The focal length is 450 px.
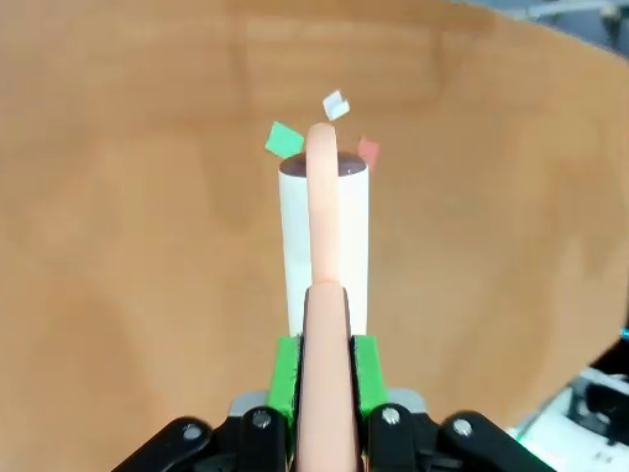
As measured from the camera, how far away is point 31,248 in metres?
0.265

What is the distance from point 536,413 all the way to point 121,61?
94.7 cm

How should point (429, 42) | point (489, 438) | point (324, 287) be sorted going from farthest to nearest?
point (429, 42)
point (324, 287)
point (489, 438)

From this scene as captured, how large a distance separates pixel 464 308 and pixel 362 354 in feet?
1.278

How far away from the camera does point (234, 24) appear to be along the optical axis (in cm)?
31.7

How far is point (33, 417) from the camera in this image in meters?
0.271

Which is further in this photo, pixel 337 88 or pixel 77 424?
pixel 337 88

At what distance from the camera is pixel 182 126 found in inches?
12.22

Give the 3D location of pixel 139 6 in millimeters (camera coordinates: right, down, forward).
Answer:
(-127, -166, 279)

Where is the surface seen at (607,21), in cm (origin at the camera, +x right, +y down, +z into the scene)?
(178.9, -132.7, 210.9)

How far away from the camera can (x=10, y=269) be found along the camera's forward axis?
0.258m

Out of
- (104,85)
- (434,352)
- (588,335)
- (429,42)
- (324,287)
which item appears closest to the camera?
(324,287)

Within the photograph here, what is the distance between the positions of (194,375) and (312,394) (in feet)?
0.806

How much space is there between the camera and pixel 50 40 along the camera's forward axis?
25.1 cm

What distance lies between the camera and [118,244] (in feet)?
0.974

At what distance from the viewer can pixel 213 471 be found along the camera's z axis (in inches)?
3.94

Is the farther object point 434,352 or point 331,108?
point 434,352

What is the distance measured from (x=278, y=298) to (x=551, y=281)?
438 millimetres

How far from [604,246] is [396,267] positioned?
50.8 centimetres

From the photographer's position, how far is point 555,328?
62.2cm

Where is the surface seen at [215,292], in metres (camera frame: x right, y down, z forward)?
(-0.077, 0.043, 0.340)

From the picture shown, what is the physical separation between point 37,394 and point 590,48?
0.834m

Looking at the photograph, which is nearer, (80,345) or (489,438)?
(489,438)
